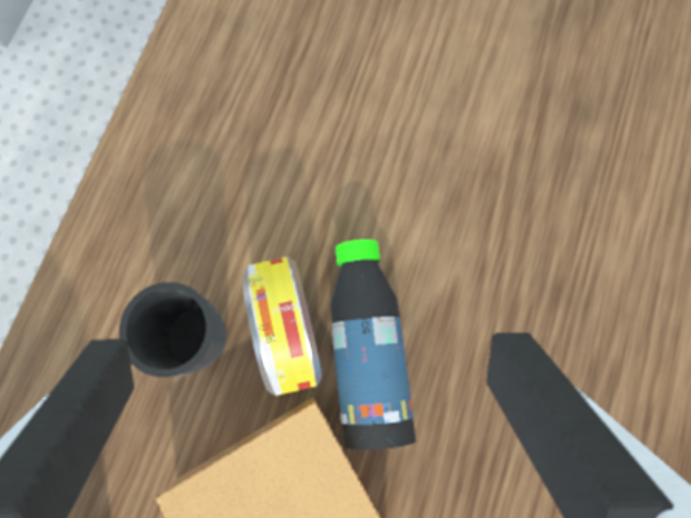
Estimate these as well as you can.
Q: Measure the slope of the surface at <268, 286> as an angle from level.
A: Roughly 29°.
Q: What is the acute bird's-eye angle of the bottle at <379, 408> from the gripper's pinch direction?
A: Roughly 86°.
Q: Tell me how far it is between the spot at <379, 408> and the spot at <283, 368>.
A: Roughly 3 in.
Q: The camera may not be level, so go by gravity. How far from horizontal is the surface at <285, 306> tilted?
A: Roughly 8°.
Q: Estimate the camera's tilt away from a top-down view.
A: Roughly 13°.
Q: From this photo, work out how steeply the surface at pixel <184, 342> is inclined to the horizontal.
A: Roughly 0°.
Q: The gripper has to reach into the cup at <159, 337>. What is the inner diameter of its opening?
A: Roughly 2 in.
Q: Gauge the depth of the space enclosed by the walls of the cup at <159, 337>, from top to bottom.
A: Roughly 3 in.
